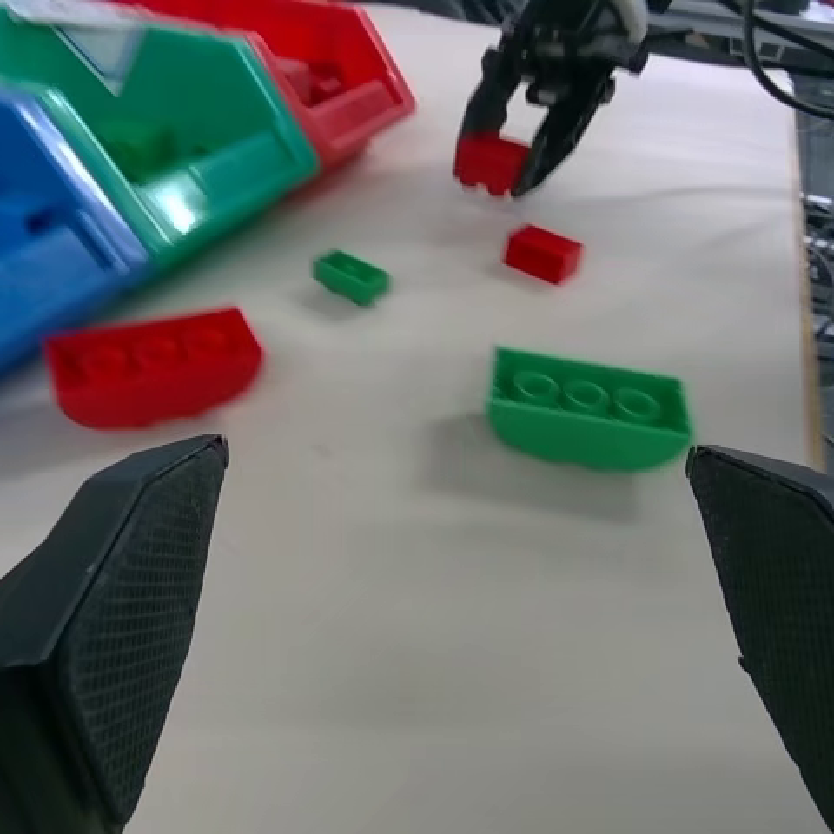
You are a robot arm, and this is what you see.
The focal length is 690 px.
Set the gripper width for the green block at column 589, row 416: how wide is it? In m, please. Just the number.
0.033

